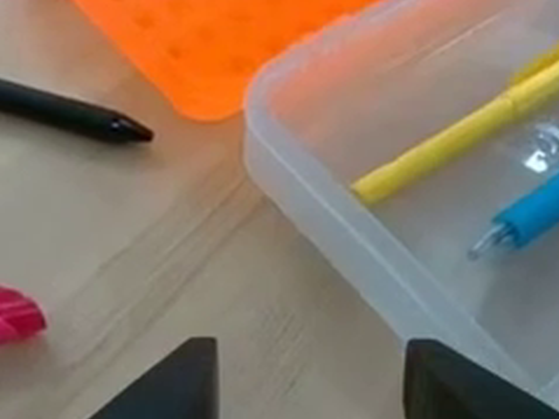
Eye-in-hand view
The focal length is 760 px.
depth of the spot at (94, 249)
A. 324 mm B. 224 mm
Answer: B
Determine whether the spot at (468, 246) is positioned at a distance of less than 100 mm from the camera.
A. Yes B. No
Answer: B
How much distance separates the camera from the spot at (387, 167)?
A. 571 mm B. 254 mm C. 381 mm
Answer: B
